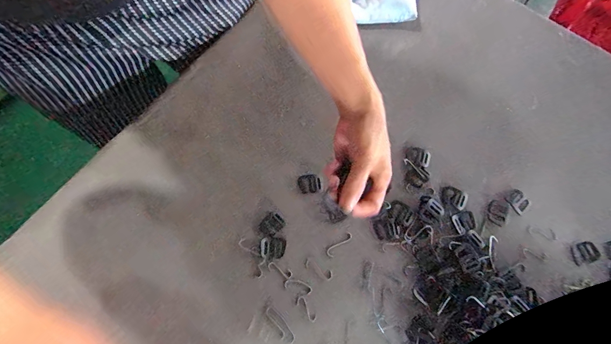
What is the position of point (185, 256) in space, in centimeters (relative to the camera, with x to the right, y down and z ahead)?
(-15.2, 10.6, 40.9)

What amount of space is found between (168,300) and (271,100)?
0.293m

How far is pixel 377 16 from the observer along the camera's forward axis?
0.495 meters

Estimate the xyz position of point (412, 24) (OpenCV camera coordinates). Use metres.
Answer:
(0.167, -0.231, 0.510)

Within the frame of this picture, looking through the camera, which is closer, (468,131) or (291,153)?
(291,153)

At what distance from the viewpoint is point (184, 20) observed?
0.444m

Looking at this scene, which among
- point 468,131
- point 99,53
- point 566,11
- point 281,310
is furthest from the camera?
point 566,11

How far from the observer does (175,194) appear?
429 millimetres

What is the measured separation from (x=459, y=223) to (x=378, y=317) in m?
0.159

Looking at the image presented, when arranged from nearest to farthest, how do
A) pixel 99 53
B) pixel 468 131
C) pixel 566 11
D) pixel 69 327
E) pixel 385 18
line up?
pixel 69 327
pixel 99 53
pixel 385 18
pixel 468 131
pixel 566 11

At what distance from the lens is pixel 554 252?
1.356ft

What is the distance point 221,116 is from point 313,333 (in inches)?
12.27

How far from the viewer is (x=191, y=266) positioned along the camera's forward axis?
405 mm

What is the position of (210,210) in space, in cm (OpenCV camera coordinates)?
(-12.4, 5.1, 42.5)

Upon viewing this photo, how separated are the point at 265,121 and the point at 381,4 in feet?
0.833

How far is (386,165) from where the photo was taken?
0.345 metres

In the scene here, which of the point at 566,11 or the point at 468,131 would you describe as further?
the point at 566,11

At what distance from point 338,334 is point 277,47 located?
0.386 meters

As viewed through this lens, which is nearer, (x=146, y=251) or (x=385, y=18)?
(x=146, y=251)

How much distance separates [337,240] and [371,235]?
44 mm

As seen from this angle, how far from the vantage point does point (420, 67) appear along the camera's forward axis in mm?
529

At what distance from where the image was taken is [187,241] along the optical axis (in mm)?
413

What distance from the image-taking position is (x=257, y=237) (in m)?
0.410
